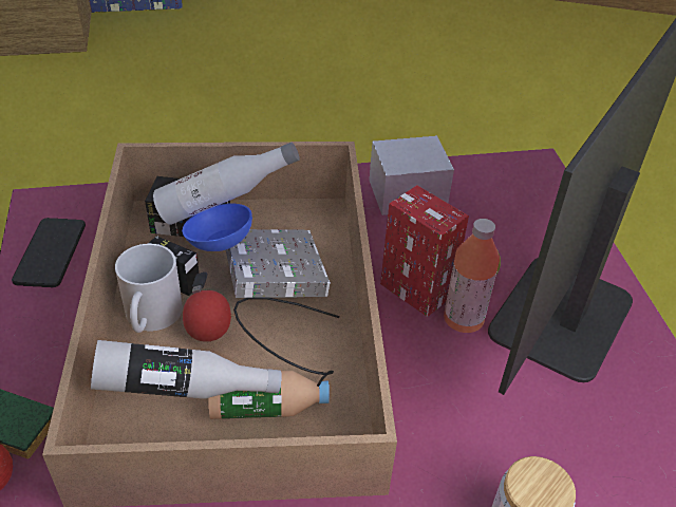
(1) How much farther from the viewer is the spot at 129,135 than the phone at 49,252 (millimeters)? Roughly is fine.
Solution: 1299 mm
(2) Tell me the distance from the camera to the spot at 367,383. Report lengths in millimeters. Roughly is fine.
Solution: 1092 mm
(3) How far into the scene is the bottle at 472,279, counting from the camera (millimeters)? Roughly is fine.
Solution: 1096 mm
(4) I'm checking: the spot at 280,485 further than 2000 mm from the camera?
Solution: No
